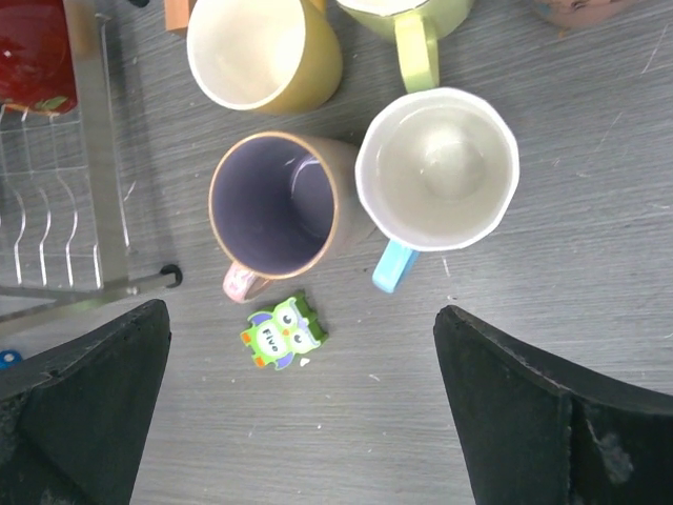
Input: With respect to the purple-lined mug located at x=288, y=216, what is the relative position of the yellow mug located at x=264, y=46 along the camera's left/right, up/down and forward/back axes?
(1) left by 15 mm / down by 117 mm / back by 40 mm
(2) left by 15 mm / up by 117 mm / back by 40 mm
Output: (2)
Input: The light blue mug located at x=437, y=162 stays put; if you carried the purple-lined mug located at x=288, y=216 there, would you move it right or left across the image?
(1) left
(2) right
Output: (2)
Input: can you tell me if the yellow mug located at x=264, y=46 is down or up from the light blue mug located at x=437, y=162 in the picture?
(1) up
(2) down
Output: (1)
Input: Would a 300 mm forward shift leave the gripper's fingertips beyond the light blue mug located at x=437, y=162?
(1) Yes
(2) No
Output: (1)
